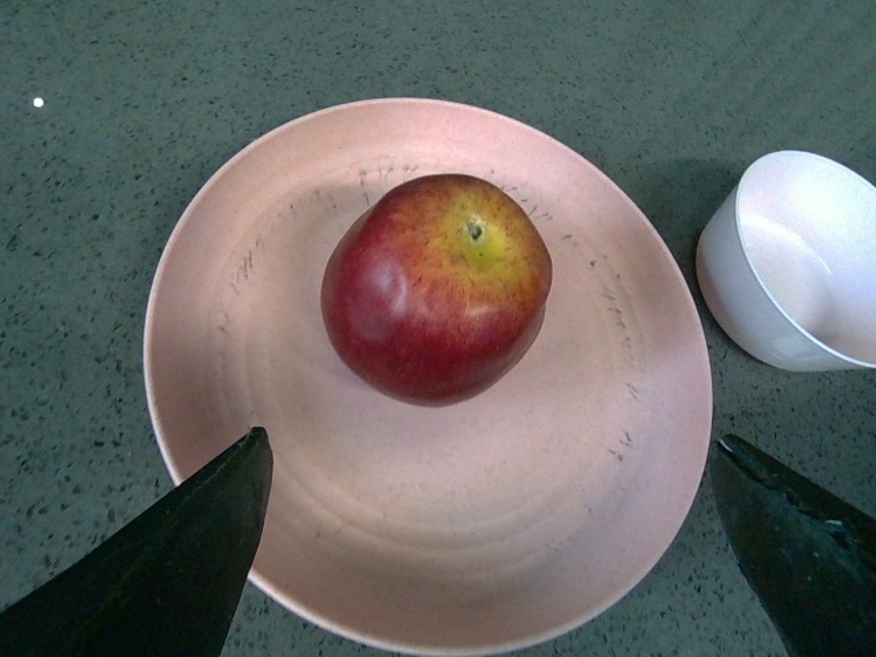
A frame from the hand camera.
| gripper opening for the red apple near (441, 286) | 3.0 in |
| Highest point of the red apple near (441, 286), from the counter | 2.8 in |
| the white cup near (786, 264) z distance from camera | 11.9 in |
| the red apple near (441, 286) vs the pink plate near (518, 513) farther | the pink plate |
